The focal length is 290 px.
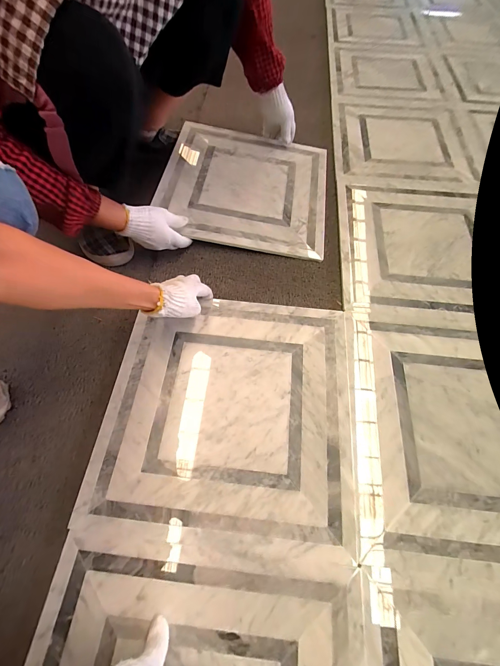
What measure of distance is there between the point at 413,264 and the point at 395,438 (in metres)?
0.379

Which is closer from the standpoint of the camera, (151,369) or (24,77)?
(24,77)

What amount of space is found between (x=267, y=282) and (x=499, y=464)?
497 millimetres

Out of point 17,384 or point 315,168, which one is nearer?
point 17,384

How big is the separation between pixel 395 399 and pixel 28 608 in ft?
1.951

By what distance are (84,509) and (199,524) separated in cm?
16.5

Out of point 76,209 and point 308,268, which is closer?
point 76,209

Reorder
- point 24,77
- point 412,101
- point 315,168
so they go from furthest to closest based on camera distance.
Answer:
point 412,101, point 315,168, point 24,77

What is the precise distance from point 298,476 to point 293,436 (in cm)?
5.8

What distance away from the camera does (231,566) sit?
15.13 inches

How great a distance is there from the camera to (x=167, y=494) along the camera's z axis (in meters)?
0.420

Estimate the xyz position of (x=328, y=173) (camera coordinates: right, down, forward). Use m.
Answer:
(0.213, -0.435, 0.785)

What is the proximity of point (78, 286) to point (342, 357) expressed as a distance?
42.0 cm

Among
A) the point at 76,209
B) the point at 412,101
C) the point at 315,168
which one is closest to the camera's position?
the point at 76,209

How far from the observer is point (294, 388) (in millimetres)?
497

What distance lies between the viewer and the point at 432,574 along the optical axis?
15.11 inches

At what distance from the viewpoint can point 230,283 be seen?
60.8cm

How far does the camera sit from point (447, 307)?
580 millimetres

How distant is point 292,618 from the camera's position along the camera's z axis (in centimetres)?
36.1

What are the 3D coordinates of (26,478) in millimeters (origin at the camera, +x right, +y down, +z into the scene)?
(-335, 219, 433)

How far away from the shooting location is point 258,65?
2.150 ft

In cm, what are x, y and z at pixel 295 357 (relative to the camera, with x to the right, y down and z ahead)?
(8.3, 4.5, 52.6)

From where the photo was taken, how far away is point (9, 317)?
1.779ft
